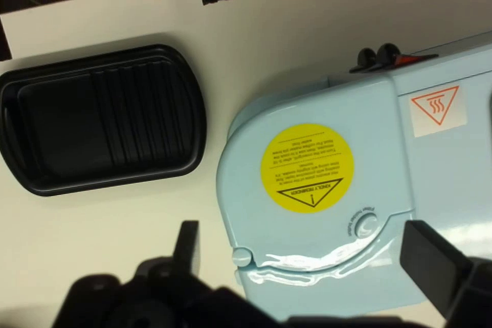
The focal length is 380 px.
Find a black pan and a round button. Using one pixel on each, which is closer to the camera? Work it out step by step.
Black pan: at (99, 121), depth: about 48.3 cm
Round button: at (366, 225), depth: about 27.4 cm
Compare the depths: 27.4 < 48.3
Answer: round button
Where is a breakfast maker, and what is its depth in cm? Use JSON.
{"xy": [385, 154], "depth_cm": 26.1}
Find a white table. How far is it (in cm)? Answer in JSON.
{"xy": [102, 230], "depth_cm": 52.6}
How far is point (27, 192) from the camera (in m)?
0.517
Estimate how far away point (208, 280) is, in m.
0.537
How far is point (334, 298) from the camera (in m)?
0.296
